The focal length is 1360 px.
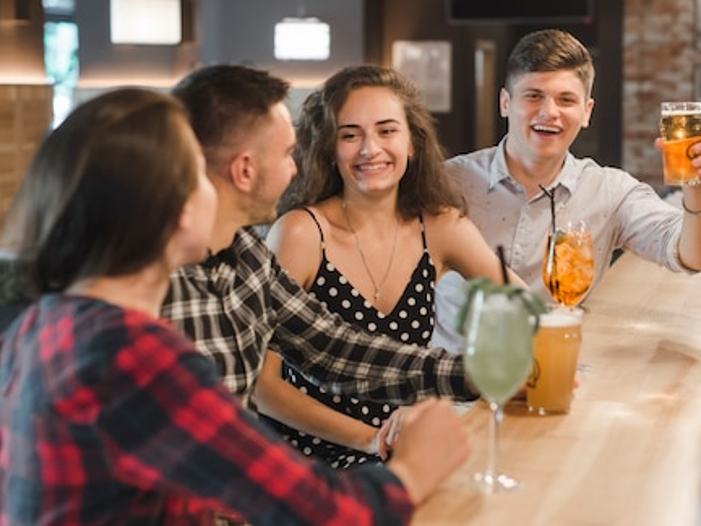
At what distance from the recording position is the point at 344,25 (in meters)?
10.2

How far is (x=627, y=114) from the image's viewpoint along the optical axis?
1112 cm

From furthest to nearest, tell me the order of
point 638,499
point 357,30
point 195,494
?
1. point 357,30
2. point 638,499
3. point 195,494

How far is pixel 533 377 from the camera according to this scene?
7.00 ft

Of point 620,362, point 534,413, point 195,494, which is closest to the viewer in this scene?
point 195,494

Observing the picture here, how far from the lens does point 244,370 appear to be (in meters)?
2.21

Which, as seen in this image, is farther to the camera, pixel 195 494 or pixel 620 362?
pixel 620 362

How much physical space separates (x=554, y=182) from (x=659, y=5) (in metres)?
7.85

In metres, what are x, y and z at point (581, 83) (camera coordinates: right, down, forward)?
(0.58, -0.45, 3.42)

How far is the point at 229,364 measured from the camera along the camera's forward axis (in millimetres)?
2176

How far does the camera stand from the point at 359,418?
281 centimetres

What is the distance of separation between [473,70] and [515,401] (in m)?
8.66

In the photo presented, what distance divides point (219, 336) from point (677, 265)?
1394mm

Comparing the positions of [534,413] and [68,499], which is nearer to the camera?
[68,499]

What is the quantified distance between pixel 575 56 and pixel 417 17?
7.30 m

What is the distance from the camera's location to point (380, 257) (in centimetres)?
293

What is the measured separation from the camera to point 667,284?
3604 millimetres

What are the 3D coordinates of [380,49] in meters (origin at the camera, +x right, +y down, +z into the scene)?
(0.23, -1.66, 10.57)

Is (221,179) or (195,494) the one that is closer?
(195,494)

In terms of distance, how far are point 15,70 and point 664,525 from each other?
5.65 meters

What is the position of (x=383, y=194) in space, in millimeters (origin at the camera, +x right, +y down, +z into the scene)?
(72, -148, 2932)

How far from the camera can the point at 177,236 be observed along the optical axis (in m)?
1.55

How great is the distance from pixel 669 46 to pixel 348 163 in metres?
8.68
